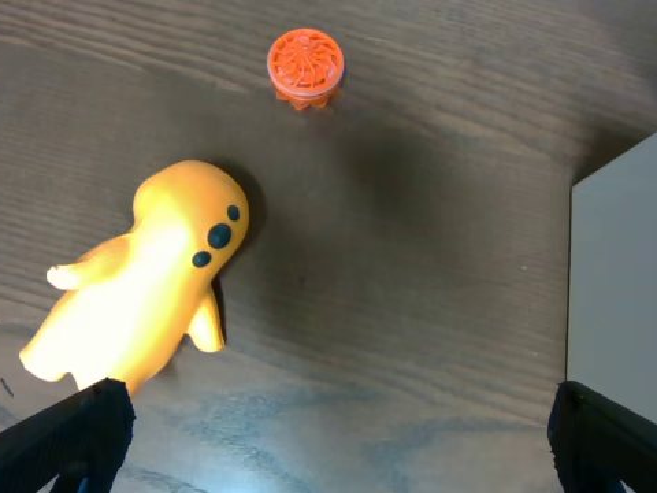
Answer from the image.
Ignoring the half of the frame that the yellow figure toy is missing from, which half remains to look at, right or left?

left

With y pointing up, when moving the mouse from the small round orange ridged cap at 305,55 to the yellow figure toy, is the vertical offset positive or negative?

negative

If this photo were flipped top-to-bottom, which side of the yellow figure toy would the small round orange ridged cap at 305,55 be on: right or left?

right

